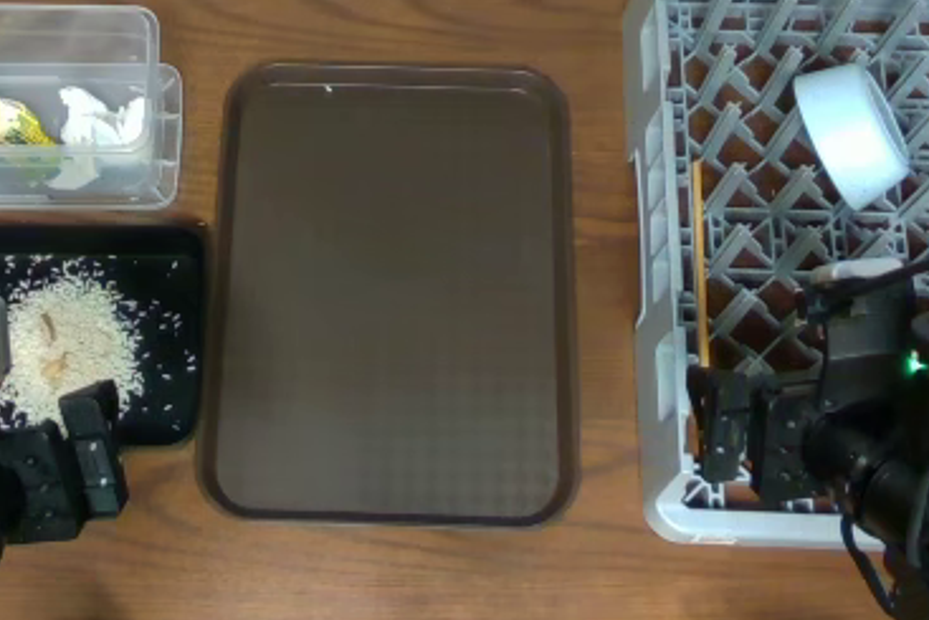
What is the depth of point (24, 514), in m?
0.57
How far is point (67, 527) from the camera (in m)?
0.57
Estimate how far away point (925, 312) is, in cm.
54.4
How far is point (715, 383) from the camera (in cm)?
63.3
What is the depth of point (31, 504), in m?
0.57
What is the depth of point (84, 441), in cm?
57.9
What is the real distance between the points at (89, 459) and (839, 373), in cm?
45.8
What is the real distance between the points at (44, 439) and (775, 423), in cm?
38.1
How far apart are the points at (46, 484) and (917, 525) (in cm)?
41.1
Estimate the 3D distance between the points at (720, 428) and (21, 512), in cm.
37.5
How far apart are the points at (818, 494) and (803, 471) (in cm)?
2.0
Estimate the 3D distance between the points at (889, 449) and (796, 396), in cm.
5.7
